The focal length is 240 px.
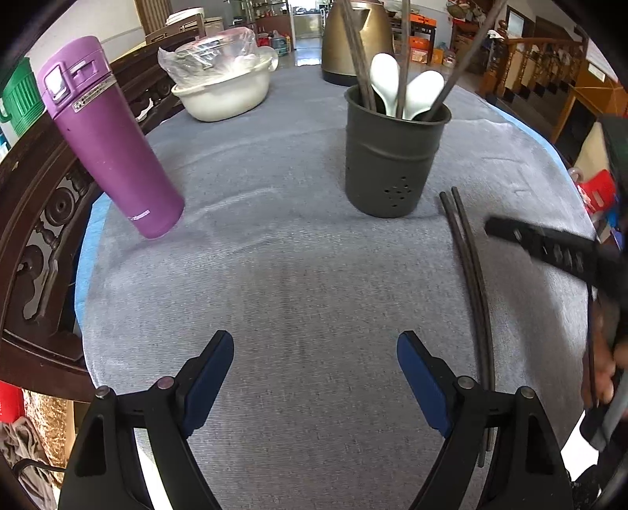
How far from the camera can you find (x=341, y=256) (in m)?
0.193

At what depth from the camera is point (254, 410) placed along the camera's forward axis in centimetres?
14.1

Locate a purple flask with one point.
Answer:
[106, 137]

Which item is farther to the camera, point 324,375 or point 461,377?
point 324,375

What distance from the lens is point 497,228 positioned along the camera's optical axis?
0.152 m

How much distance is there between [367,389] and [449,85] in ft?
0.761

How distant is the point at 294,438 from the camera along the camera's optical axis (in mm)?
132

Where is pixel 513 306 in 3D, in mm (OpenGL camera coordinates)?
(180, -33, -160)

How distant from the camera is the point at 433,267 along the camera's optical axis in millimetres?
183

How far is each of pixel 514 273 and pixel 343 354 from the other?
183 mm

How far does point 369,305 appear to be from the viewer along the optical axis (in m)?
0.172

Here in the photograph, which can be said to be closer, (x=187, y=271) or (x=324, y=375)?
(x=324, y=375)

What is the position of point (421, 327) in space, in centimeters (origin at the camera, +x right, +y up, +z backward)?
(8.0, -4.3, -16.1)

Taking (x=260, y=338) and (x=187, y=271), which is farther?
(x=187, y=271)

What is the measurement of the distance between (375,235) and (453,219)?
8.1cm

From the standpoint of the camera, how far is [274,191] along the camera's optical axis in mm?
233

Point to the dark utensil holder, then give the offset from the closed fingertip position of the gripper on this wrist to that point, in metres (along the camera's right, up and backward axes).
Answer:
(395, 157), offset (0.057, 0.112, -0.017)

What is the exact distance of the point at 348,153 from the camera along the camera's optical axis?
7.11 inches

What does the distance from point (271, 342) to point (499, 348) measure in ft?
0.597

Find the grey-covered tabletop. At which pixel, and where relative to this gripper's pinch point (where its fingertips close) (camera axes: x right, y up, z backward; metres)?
(275, 255), offset (-0.031, 0.046, -0.066)
